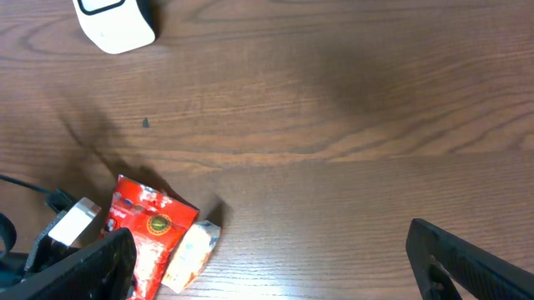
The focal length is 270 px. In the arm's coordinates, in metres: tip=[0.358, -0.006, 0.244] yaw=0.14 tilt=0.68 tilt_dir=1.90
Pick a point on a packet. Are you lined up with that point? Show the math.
Packet: at (158, 217)
Where the gripper would land if it went straight down: (297, 224)
Gap right in the image ≈ -0.173 m
Gap up in the image ≈ 0.007 m
Image right, in the arm's axes = (cos(yaw), sin(yaw)) = (cos(0.14), sin(0.14)) = (0.990, 0.140)
Image up, in the arm's axes = (-sin(yaw), cos(yaw)) = (-0.140, 0.990)
Move = gap right × image right + gap up × image up = -0.173 × (0.990, 0.140) + 0.007 × (-0.140, 0.990) = (-0.172, -0.017) m
New position = tip + move = (0.358, -0.006) + (-0.172, -0.017) = (0.186, -0.023) m
Length of the move = √((-0.172)² + (-0.017)²) = 0.173 m
Lined up (within 0.02 m)? 0.173 ≥ 0.02, so no
